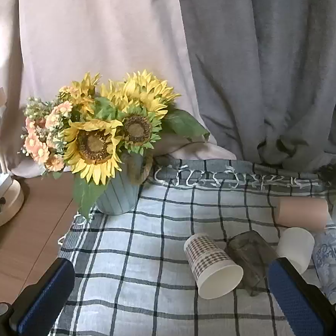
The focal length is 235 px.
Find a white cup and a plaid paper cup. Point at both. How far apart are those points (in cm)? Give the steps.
White cup: pixel (296, 244), depth ≈ 34.2 cm
Plaid paper cup: pixel (210, 263), depth ≈ 31.5 cm
Gap across the image ≈ 15.3 cm
Depth gap = 34.2 − 31.5 = 2.7 cm
Total distance = √(gap across the image² + depth gap²) = √(15.3² + 2.7²) = 15.5 cm
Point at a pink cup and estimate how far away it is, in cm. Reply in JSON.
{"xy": [301, 211], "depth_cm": 41.5}
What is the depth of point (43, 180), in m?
0.583
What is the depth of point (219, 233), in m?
0.440
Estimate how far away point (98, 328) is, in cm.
28.6
